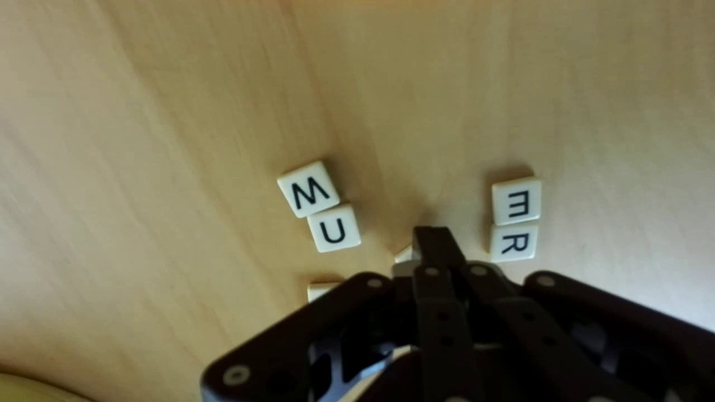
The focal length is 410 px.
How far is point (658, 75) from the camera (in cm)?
14.5
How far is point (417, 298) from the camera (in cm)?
10.7
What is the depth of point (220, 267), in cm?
17.6
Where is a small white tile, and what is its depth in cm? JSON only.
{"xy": [306, 186], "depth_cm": 15.5}
